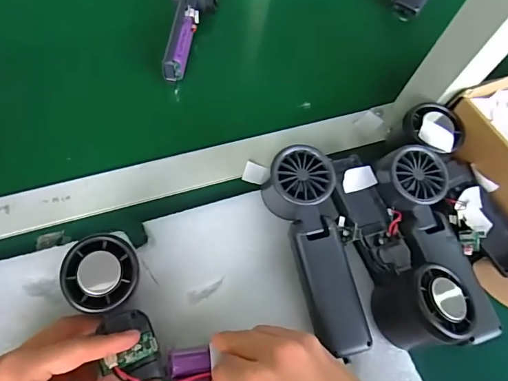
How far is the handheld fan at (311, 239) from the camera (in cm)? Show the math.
Opposite edges: (289, 146), (336, 357)
Physical size: about 18.1 cm
Size in the image = sqrt((336 - 289)^2 + (357 - 146)^2) = 216 px
Focal length: about 410 px
Depth = focal length * physical size / size in the image = 410 * 18.1 / 216 = 34.4 cm
